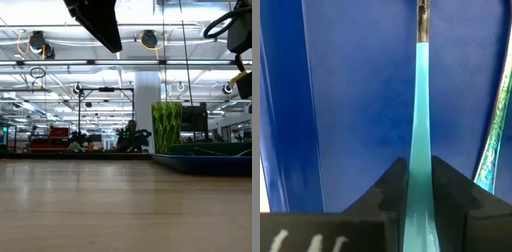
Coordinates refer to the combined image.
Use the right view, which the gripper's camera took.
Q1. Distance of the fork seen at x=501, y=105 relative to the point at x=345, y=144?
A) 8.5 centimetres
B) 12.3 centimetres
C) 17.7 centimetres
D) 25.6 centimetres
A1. A) 8.5 centimetres

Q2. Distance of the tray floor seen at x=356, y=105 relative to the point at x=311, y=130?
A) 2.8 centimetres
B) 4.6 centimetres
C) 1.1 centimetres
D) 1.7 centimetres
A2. A) 2.8 centimetres

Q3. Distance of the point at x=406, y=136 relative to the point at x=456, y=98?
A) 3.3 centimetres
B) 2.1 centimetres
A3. A) 3.3 centimetres

